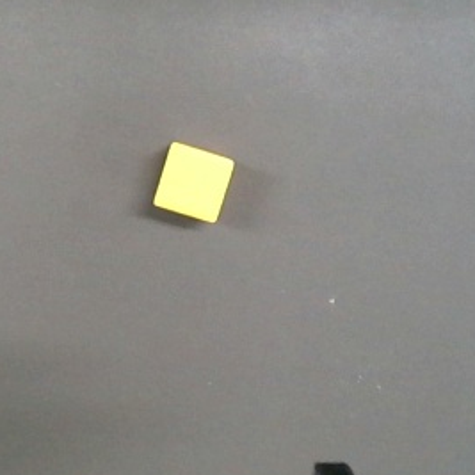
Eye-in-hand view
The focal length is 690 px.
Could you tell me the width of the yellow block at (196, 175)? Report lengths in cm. Best guess: 4.8 cm.
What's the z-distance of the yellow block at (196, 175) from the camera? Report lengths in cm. Maybe 51.6 cm.
